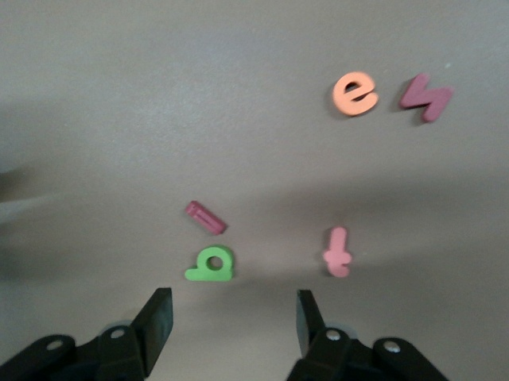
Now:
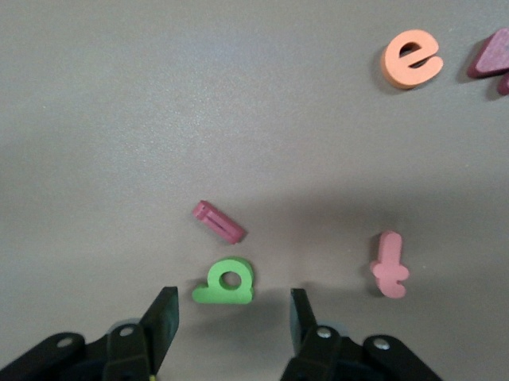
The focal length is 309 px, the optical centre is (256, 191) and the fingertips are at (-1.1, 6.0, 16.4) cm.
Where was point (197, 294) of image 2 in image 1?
[189, 274]
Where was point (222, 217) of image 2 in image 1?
[208, 214]
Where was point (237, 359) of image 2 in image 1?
[221, 324]
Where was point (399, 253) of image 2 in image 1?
[344, 243]
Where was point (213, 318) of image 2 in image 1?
[201, 292]
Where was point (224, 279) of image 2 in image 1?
[210, 262]
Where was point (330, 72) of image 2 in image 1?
[293, 101]
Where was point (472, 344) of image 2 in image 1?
[399, 312]
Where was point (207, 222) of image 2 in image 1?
[196, 218]
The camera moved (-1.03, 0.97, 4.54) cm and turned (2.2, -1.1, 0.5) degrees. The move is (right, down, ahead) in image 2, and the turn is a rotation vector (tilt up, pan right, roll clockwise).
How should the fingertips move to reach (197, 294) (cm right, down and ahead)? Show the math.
In image 1: (189, 274)
Lens distortion: small
With the camera's turn undone = (189, 274) rotated by (-2.2, 1.1, -0.5) degrees = (195, 287)
Disparity in y = 287 - 294 = -7 px, too small to triangulate
Depth ~ 16.6 cm
Right of the camera = (x - centre x) * depth / focal length = (197 - 256) * 16.6 / 309 = -3.2 cm
Down from the camera = (y - centre y) * depth / focal length = (294 - 191) * 16.6 / 309 = 5.5 cm
Offset = (right, down, depth) - fingertips = (-3.2, 5.5, 16.6) - (-1.1, 6.0, 16.4) = (-2.1, -0.5, 0.2) cm
Between the fingers? maybe
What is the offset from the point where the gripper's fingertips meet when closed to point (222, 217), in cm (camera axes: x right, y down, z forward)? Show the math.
In image 1: (208, 214)
Lens distortion: small
With the camera's turn undone = (208, 214) rotated by (-2.2, 1.1, -0.5) degrees = (214, 226)
Disparity in y = 226 - 217 = 9 px, too small to triangulate
Depth ~ 16.2 cm
Right of the camera = (x - centre x) * depth / focal length = (222 - 256) * 16.2 / 309 = -1.8 cm
Down from the camera = (y - centre y) * depth / focal length = (217 - 191) * 16.2 / 309 = 1.4 cm
Offset = (right, down, depth) - fingertips = (-1.8, 1.4, 16.2) - (-1.1, 6.0, 16.4) = (-0.7, -4.6, -0.2) cm
Between the fingers? no
